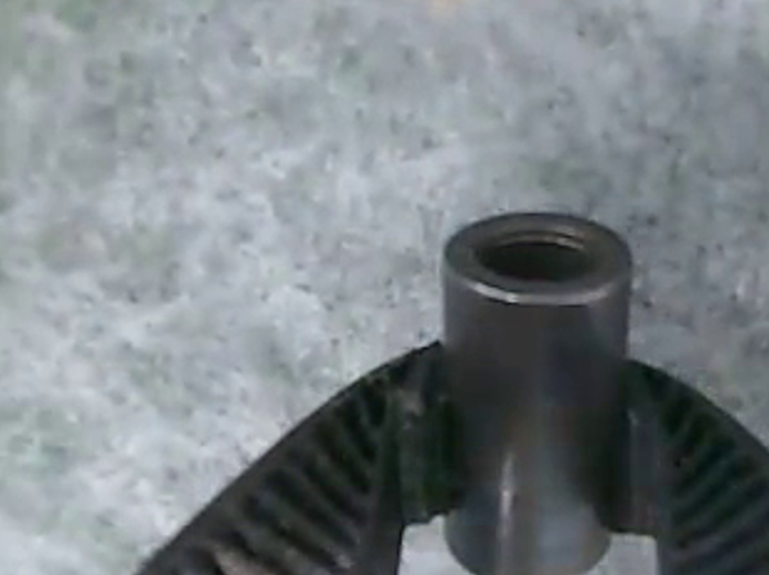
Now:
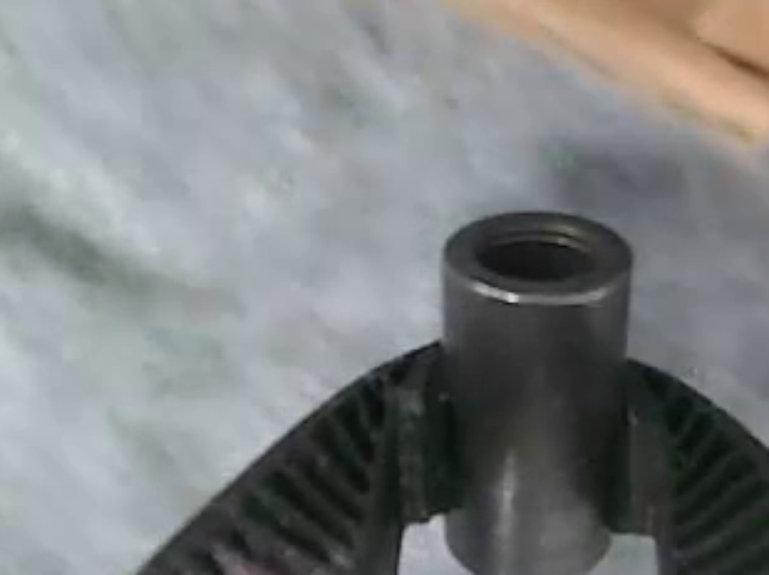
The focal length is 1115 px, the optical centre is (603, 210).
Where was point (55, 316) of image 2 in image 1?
out of view
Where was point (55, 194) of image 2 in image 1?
out of view
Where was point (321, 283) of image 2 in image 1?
[98, 183]
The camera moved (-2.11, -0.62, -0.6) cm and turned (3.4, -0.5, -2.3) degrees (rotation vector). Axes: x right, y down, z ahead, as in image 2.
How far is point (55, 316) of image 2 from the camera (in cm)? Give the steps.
Match in image 1: out of view, so can't triangulate
Estimated depth ≈ 12.6 cm
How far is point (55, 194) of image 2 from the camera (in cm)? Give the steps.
Match in image 1: out of view, so can't triangulate
Estimated depth ≈ 12.5 cm
